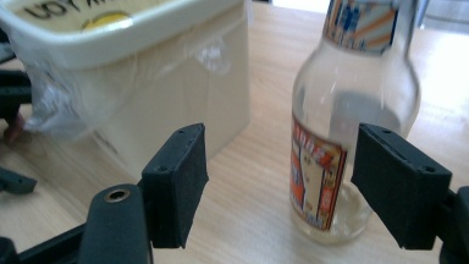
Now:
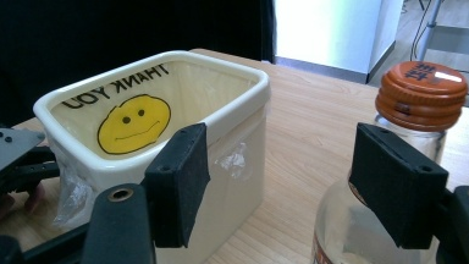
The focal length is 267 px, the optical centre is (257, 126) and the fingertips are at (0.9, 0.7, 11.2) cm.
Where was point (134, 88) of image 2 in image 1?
[108, 4]
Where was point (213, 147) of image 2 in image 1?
[186, 36]
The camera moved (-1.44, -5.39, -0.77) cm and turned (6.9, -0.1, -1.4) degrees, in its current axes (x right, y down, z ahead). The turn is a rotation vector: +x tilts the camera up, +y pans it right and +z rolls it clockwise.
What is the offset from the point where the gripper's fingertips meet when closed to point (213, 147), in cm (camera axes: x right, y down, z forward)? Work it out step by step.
Same point in image 1: (186, 36)
Lens distortion: small
With the camera's turn undone = (186, 36) rotated by (-6.9, 0.1, 1.4) degrees = (191, 69)
Parallax in y = 69 − 147 = -78 px
Pixels from centre = 69 − 126 = -57 px
Depth = (focal length × move down − pixels from centre × move ahead) ÷ parallax = (267 × (-5.39) − (-57) × (-0.77)) ÷ (-78) = (-1439.13 − 43.89) ÷ (-78) = -1483.02 ÷ (-78) = 19.0 cm
Right of the camera = (x − centre x) × depth ÷ focal length = (213 − 257) × 19.0 ÷ 267 = -3.1 cm
Down from the camera = (y − centre y) × depth ÷ focal length = (147 − 126) × 19.0 ÷ 267 = 1.5 cm
From the fingertips = (right, down, depth) − fingertips = (-3.1, 1.5, 19.0) − (0.9, 0.7, 11.2) = (-4.0, 0.8, 7.8) cm
If I closed now, would that point be between the fingertips? no
